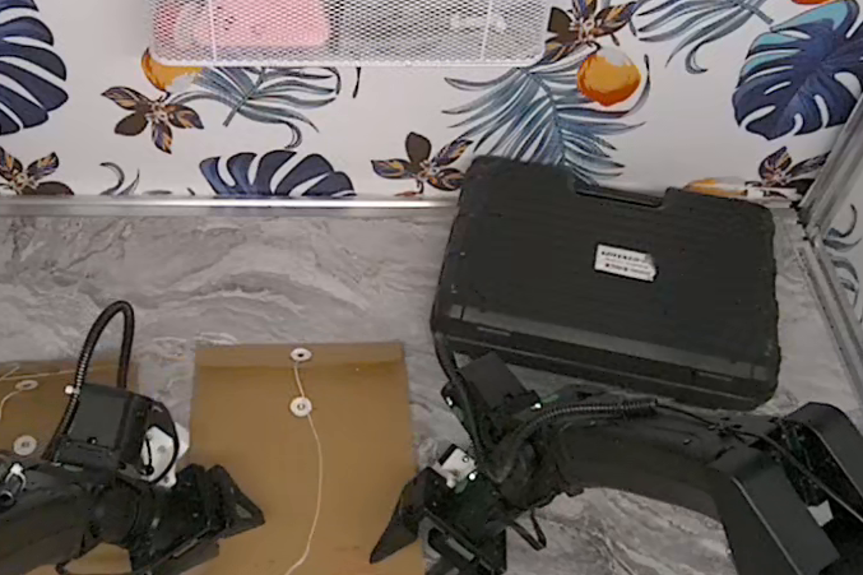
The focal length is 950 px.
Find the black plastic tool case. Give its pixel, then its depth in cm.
(678, 286), 107.1 cm
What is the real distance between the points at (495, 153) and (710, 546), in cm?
54.2
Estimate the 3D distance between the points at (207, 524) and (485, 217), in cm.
51.9
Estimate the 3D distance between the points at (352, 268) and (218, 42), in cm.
35.6
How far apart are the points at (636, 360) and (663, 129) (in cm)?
34.9
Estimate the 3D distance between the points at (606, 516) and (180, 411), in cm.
46.0
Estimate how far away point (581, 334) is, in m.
1.02
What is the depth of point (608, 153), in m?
1.23
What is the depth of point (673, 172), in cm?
125.9
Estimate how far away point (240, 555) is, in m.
0.96
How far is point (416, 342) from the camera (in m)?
1.11
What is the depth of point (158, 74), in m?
1.14
